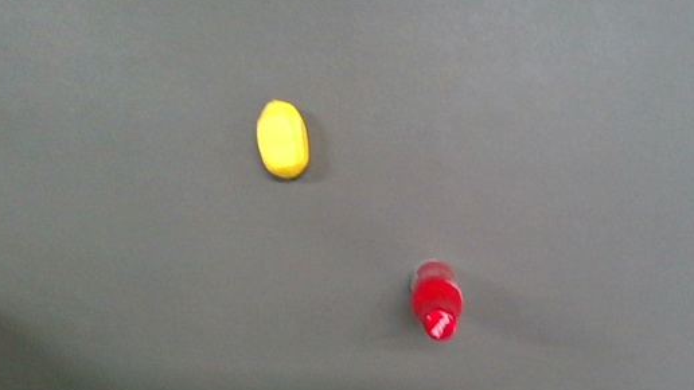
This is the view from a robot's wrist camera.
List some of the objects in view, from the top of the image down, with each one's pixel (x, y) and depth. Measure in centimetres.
yellow oval object: [281, 129], 54.9 cm
red bottle: [436, 296], 47.7 cm

